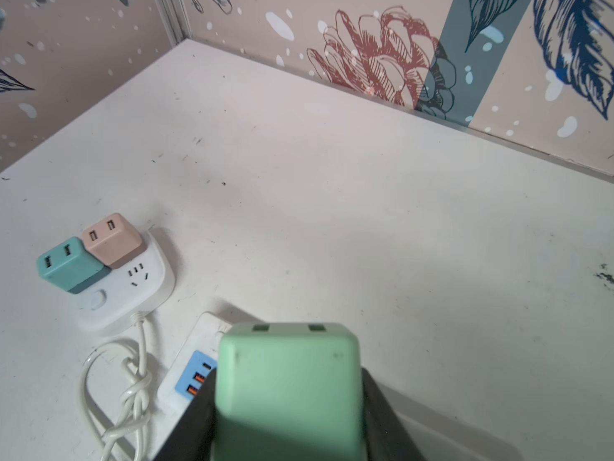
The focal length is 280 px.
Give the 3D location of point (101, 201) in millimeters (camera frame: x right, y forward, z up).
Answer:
(-291, 375, 39)

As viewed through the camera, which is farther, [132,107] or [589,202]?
[132,107]

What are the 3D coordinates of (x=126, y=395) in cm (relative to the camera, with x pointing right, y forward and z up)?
(-16.9, 25.5, -14.3)

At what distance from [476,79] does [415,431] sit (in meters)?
0.435

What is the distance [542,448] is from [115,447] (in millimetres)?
367

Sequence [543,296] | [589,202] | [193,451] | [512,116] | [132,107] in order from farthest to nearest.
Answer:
1. [132,107]
2. [512,116]
3. [589,202]
4. [543,296]
5. [193,451]

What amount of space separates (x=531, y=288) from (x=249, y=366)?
352 millimetres

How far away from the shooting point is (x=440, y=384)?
0.271 m

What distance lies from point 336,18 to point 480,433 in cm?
53.9

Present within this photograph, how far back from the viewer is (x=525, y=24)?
356mm

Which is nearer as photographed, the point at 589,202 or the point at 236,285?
the point at 236,285

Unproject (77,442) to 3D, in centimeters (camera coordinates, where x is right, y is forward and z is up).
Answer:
(-21.0, 24.6, -18.0)

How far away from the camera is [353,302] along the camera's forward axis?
306mm

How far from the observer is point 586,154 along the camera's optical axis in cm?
41.7

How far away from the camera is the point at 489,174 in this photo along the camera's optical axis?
39.4cm

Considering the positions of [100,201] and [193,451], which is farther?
[100,201]

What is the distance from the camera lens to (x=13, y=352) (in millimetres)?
280

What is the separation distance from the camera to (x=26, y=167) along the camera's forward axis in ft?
1.339

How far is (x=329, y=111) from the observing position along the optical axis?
18.20 inches

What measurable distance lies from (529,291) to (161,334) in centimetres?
39.2

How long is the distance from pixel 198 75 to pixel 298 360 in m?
0.582

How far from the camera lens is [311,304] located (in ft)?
0.998

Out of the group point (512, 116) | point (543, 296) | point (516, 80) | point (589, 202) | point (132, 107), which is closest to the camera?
point (543, 296)
